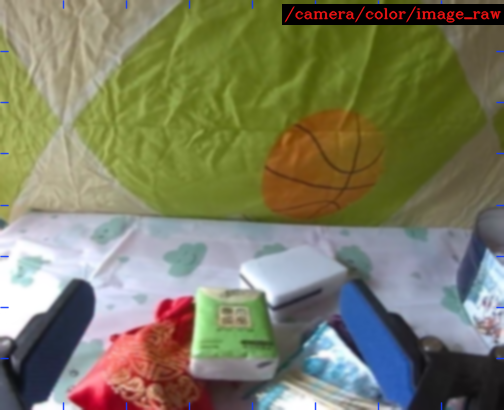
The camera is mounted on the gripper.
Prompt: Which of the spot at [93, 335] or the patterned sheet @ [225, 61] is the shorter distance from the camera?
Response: spot at [93, 335]

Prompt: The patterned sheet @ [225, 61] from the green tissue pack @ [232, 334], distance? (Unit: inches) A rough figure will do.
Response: 10

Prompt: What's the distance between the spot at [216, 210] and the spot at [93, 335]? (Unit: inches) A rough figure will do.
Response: 9

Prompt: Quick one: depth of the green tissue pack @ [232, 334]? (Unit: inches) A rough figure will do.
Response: 6

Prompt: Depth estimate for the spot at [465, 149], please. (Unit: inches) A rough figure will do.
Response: 13

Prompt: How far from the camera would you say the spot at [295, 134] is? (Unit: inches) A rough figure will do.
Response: 12

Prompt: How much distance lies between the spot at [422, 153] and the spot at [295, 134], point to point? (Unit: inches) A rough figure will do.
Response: 7

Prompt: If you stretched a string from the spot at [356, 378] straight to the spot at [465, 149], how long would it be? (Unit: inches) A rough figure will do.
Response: 14

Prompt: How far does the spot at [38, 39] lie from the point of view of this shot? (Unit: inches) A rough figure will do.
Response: 10

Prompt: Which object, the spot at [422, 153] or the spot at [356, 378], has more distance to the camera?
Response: spot at [422, 153]

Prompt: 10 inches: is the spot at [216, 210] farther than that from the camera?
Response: Yes

